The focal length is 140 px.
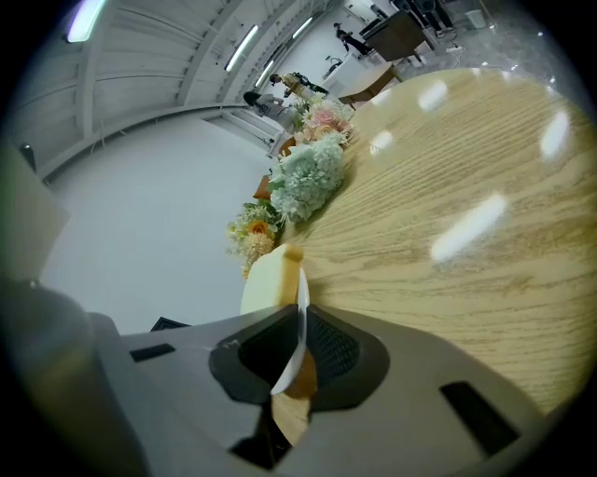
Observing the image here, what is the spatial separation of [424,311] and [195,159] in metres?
2.08

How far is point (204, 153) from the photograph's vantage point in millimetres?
1484

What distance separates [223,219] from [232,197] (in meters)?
0.35

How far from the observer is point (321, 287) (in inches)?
6.03

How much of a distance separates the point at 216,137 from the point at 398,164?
2.87 m

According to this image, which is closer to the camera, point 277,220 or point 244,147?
point 277,220

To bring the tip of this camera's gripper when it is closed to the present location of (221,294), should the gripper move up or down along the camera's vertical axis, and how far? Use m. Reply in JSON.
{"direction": "down", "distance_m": 0.324}

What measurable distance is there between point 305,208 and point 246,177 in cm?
183.0

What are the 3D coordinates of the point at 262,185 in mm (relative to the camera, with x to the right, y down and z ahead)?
(-455, -571, 1506)

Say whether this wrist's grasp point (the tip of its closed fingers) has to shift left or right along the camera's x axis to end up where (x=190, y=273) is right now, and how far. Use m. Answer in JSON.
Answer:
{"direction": "left", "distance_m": 0.706}

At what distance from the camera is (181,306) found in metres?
0.60

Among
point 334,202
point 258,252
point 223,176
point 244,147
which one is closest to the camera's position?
point 334,202

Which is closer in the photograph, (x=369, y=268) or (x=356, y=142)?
(x=369, y=268)

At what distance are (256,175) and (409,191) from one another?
6.864 ft

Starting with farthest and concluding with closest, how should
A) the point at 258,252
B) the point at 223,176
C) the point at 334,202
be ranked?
1. the point at 223,176
2. the point at 258,252
3. the point at 334,202

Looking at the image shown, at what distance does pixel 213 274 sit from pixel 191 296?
0.20 meters

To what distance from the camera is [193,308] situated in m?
0.64

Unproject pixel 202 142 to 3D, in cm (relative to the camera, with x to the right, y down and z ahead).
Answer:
(-148.2, -140.1, 159.6)

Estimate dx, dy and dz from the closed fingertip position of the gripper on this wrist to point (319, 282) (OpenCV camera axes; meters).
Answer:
(0.026, 0.001, 0.053)

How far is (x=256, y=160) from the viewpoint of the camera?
2.17 m

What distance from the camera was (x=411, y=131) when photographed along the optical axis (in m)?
0.12

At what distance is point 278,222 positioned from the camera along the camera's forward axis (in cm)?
32.0

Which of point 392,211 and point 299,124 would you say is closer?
point 392,211

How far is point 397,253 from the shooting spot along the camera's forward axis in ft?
0.32

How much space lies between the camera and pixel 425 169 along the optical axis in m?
0.10

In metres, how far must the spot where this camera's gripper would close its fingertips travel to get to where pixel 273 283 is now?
0.03

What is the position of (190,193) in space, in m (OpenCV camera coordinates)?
(-1.022, -0.393, 1.056)
